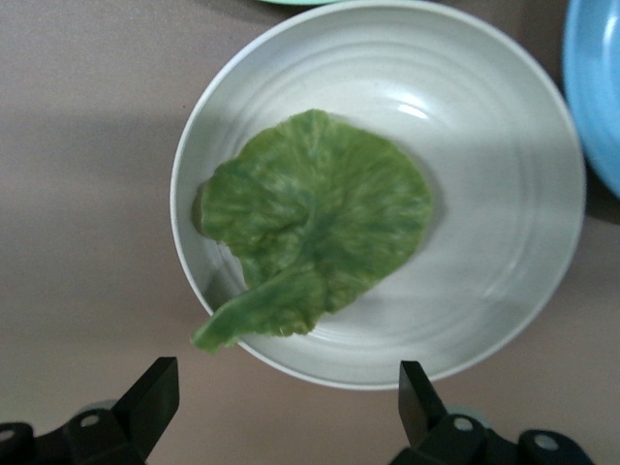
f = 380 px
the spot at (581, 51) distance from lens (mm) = 156
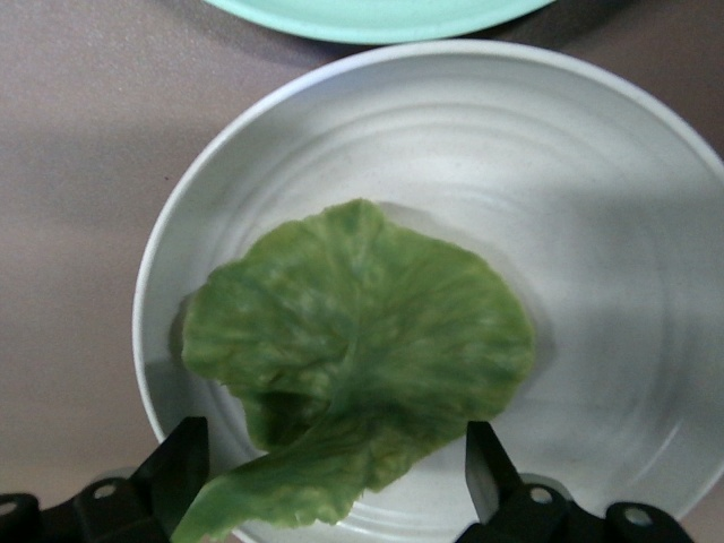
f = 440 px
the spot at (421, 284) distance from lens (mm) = 141
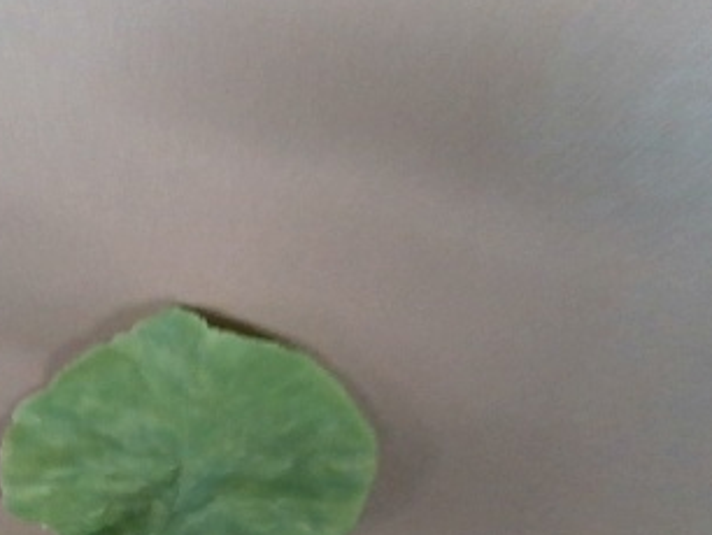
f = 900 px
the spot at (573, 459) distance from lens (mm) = 296
